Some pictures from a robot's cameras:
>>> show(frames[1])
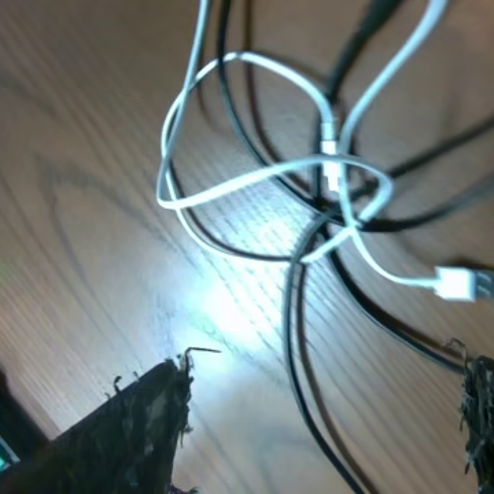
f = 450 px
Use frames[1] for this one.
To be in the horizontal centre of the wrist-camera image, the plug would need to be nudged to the left.
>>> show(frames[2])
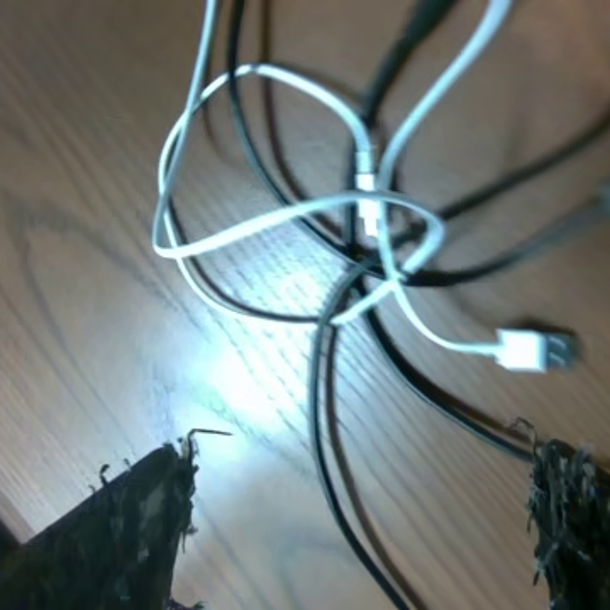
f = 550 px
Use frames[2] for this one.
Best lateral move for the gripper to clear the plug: left.
